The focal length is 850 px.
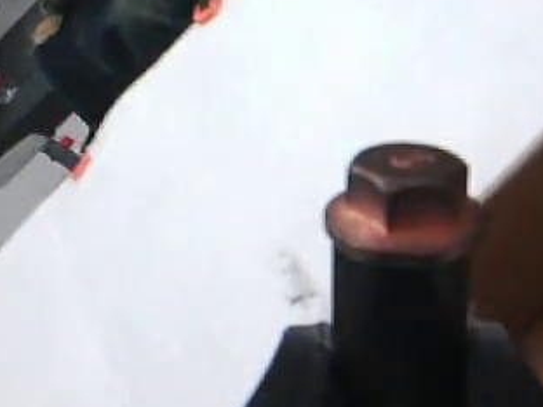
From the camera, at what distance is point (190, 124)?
19.79 inches

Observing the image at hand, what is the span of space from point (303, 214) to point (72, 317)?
0.165 metres

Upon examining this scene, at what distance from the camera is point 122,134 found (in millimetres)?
561

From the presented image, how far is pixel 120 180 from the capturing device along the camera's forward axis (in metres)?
0.527

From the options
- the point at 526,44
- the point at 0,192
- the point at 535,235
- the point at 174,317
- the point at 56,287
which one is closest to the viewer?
the point at 535,235

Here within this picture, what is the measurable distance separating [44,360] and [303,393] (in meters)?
0.401

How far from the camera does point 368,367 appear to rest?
103mm

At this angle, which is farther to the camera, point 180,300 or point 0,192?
point 0,192

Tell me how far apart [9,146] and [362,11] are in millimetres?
1507

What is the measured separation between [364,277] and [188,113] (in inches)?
16.57

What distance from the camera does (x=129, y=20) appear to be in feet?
4.397

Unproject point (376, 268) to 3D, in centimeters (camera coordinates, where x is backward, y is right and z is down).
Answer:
(-9.8, 1.2, 0.8)

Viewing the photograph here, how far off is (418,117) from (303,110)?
0.084 meters

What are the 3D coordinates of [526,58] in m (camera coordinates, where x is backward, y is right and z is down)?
(-0.322, 0.099, -0.057)

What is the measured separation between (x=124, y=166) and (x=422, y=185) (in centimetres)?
45.0

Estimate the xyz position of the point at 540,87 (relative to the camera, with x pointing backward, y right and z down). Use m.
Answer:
(-0.307, 0.100, -0.043)

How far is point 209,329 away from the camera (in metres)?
0.379

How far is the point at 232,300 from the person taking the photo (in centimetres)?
37.9

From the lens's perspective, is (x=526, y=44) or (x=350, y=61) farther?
(x=350, y=61)

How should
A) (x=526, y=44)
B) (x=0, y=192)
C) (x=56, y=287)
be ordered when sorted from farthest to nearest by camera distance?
(x=0, y=192), (x=56, y=287), (x=526, y=44)

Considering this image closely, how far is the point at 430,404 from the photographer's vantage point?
10.4 cm

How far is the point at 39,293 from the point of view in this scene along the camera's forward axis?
1.719 feet

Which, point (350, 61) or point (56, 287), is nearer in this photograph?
point (350, 61)
